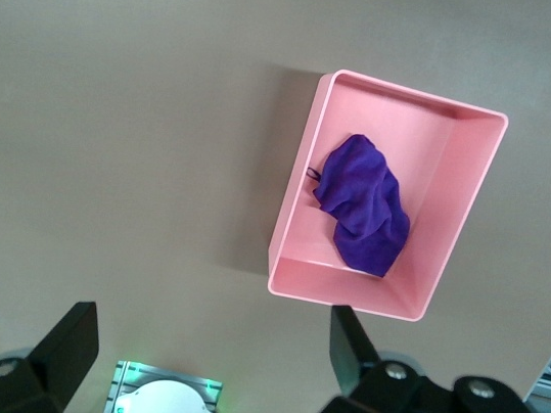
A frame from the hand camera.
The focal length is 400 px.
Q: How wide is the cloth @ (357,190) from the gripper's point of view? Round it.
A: The real-world width of the cloth @ (357,190) is close to 10 centimeters.
